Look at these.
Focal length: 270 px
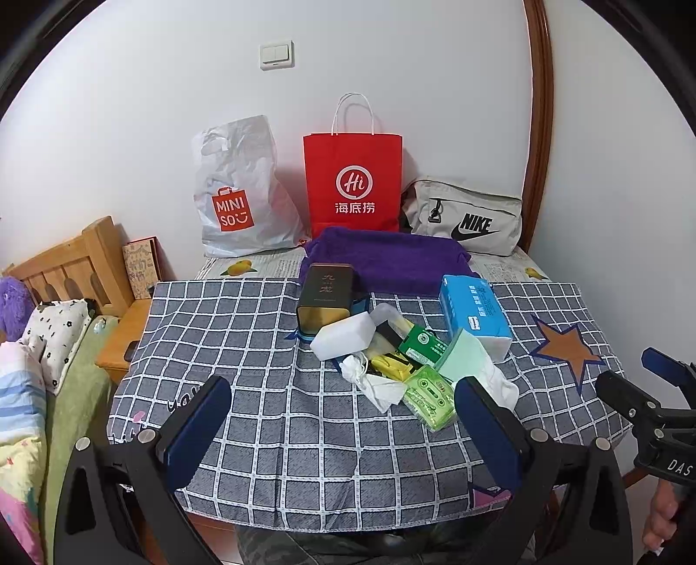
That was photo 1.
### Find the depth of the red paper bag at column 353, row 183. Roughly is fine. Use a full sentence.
From the lens, the red paper bag at column 353, row 183 is about 585 mm away.

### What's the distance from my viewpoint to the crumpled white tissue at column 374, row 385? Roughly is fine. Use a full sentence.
Relative to the camera, the crumpled white tissue at column 374, row 385 sits at a depth of 319 mm.

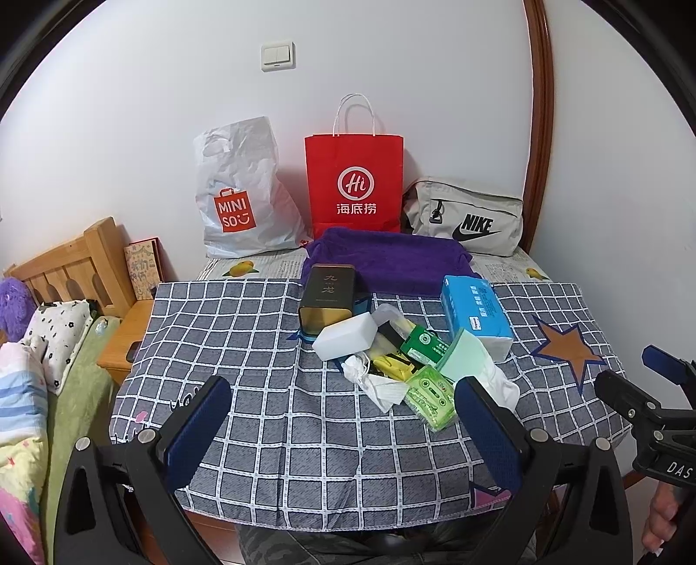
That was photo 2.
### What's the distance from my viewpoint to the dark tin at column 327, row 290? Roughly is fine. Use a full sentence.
Seen from the camera, the dark tin at column 327, row 290 lies at a depth of 408 mm.

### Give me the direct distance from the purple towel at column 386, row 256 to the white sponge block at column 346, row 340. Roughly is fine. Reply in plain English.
Straight-line distance, the purple towel at column 386, row 256 to the white sponge block at column 346, row 340: 324 mm.

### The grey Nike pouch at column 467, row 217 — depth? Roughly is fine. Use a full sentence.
Measured from the camera, the grey Nike pouch at column 467, row 217 is 602 mm away.

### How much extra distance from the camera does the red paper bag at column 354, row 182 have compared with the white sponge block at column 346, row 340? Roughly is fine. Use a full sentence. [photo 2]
Taking the white sponge block at column 346, row 340 as the reference, the red paper bag at column 354, row 182 is farther away by 241 mm.

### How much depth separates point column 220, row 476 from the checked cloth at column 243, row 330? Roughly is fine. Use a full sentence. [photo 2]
The distance from the camera to the checked cloth at column 243, row 330 exceeds that to point column 220, row 476 by 191 mm.

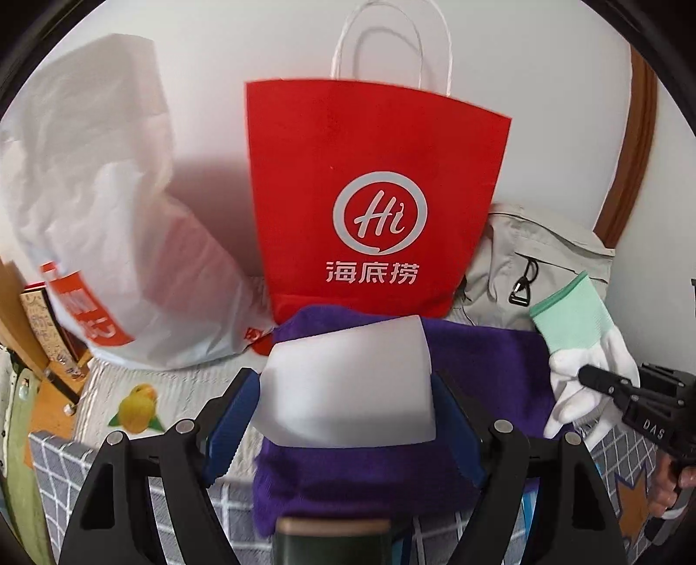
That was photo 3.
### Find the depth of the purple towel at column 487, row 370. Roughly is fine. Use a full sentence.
The distance between the lens and the purple towel at column 487, row 370 is 290 mm.

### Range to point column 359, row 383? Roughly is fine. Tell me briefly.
Point column 359, row 383 is at a depth of 101 mm.

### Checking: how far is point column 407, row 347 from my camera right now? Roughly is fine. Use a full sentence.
Point column 407, row 347 lies at roughly 107 mm from the camera.

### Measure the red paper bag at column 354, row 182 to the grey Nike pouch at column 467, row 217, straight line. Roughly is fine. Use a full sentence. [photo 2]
The distance from the red paper bag at column 354, row 182 to the grey Nike pouch at column 467, row 217 is 296 mm.

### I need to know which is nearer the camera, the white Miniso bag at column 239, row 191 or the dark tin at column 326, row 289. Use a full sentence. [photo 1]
Comparing how far the white Miniso bag at column 239, row 191 and the dark tin at column 326, row 289 are from the camera, the nearer is the dark tin.

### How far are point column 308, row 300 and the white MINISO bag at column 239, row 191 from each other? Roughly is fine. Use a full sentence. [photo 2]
Point column 308, row 300 and the white MINISO bag at column 239, row 191 sit about 302 mm from each other.

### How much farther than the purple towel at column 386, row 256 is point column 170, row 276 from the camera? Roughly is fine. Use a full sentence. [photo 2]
The camera's distance to point column 170, row 276 is greater than its distance to the purple towel at column 386, row 256 by 227 mm.

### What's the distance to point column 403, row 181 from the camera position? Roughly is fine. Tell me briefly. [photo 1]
Point column 403, row 181 is at a depth of 703 mm.

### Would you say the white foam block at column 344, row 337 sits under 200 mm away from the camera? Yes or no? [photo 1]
no

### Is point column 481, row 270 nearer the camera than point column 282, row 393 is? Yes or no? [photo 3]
no

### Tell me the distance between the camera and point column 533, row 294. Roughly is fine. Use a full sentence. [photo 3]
The estimated depth of point column 533, row 294 from the camera is 289 mm.

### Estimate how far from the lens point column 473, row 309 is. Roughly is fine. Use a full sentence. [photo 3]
The estimated depth of point column 473, row 309 from the camera is 347 mm.

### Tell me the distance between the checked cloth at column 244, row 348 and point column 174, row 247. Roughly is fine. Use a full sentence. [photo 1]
The distance separating the checked cloth at column 244, row 348 and point column 174, row 247 is roughly 622 mm.

